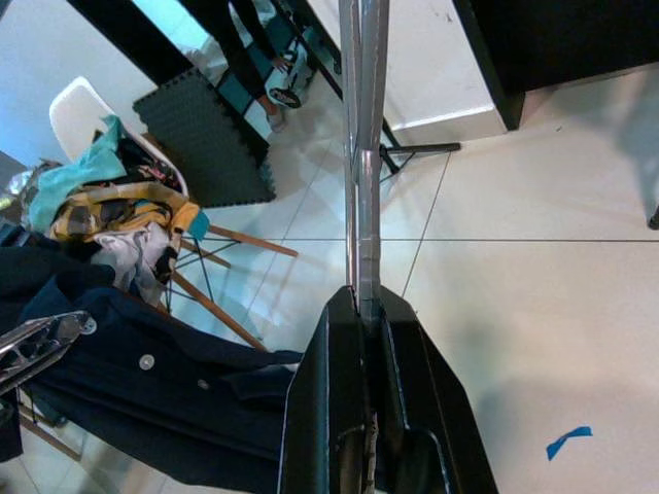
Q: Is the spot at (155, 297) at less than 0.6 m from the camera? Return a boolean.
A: False
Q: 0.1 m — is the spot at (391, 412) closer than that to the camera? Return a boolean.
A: True
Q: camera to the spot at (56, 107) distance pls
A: 1.167 m
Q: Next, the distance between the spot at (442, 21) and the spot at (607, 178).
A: 0.485 m
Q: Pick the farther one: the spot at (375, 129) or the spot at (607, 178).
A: The spot at (607, 178)
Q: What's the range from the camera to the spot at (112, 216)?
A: 0.956 m
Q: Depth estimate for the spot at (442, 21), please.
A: 0.911 m
